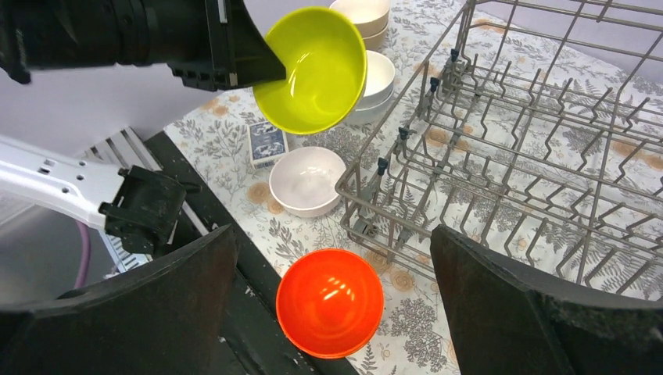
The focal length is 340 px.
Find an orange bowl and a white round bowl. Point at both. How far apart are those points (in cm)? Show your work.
Orange bowl: at (330, 300), depth ≈ 38.2 cm
White round bowl: at (362, 116), depth ≈ 55.9 cm
Gap across the image ≈ 25.2 cm
Depth gap = 55.9 − 38.2 = 17.7 cm
Distance = √(gap across the image² + depth gap²) = √(25.2² + 17.7²) = 30.8 cm
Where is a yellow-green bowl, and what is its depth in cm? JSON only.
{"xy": [307, 101], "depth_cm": 34.7}
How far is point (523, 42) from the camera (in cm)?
68.3
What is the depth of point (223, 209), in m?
0.53
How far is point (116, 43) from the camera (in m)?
0.21
